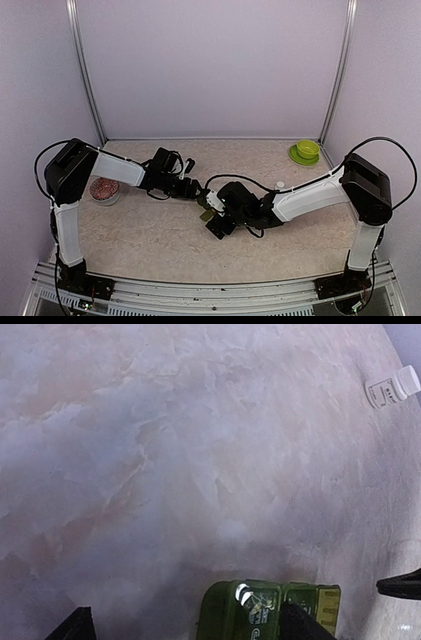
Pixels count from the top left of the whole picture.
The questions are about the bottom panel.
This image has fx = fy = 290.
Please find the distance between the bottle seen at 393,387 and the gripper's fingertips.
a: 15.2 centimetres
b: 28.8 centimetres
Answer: b: 28.8 centimetres
